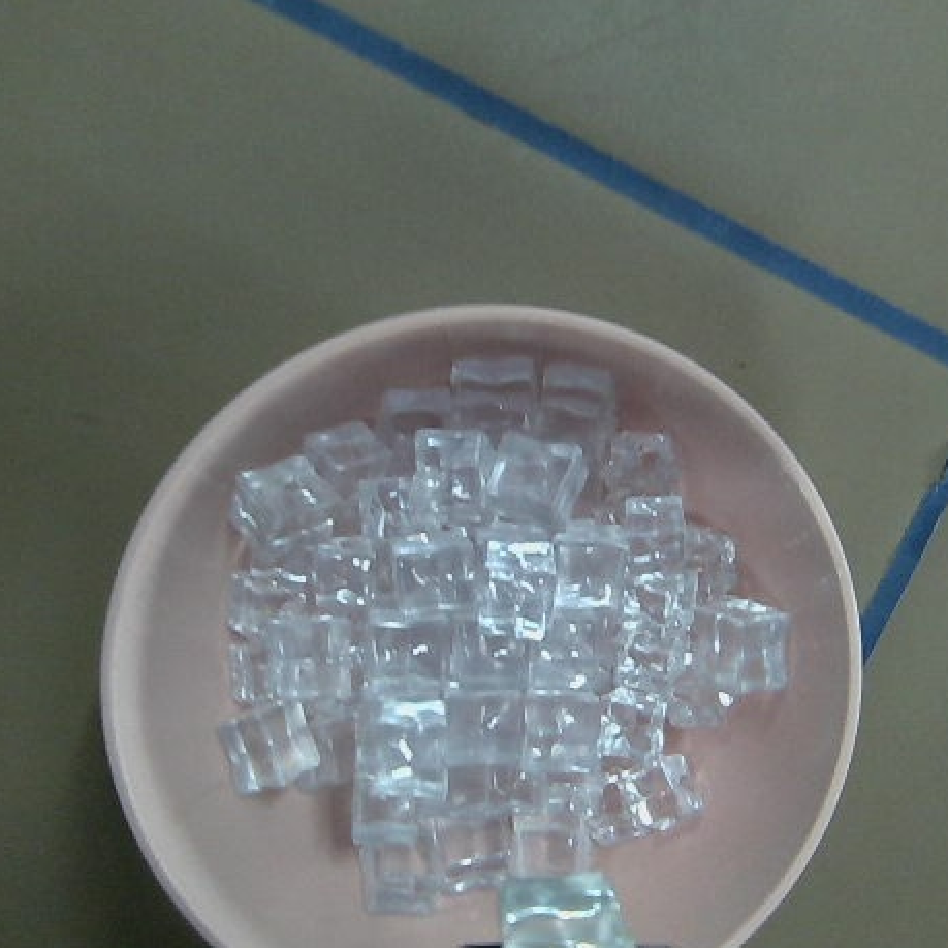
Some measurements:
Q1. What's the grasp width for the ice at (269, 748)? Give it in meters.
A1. 0.03 m.

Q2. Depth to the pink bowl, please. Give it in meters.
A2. 0.30 m.

